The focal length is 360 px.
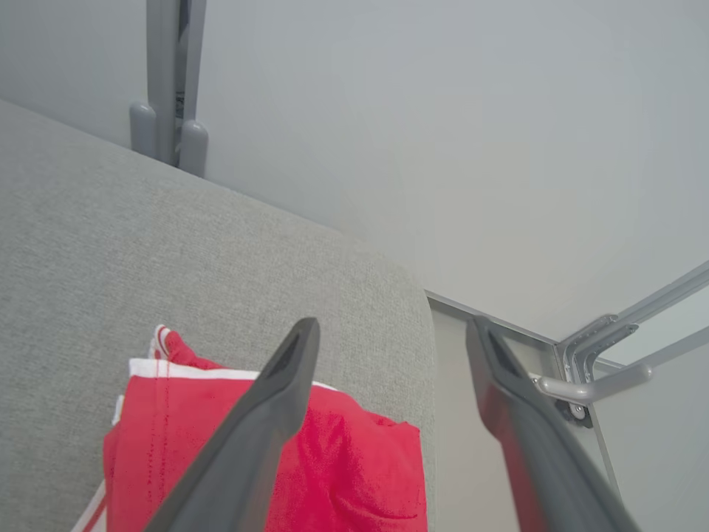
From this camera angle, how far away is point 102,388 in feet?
0.781

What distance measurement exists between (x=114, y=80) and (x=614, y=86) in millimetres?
696

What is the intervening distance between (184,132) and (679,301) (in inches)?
37.19

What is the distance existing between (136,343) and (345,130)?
424mm

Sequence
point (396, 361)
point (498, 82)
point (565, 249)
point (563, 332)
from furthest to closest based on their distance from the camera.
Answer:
point (563, 332) → point (565, 249) → point (498, 82) → point (396, 361)

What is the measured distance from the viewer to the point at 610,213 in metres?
0.573

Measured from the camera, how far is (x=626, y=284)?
2.141 ft

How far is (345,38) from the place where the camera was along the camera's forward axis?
1.630ft

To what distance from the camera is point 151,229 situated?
34.9 cm

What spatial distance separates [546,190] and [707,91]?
0.761 ft

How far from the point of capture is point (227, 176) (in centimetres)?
65.1

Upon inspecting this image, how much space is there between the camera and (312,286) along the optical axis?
37.9cm

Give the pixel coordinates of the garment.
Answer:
[358,459]

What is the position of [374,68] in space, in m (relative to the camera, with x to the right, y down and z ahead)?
(0.028, -0.267, 0.513)

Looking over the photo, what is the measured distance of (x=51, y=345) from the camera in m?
0.245

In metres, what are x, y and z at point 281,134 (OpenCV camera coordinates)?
(-0.112, -0.201, 0.592)

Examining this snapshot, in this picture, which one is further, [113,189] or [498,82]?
[498,82]

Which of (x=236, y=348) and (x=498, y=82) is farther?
(x=498, y=82)
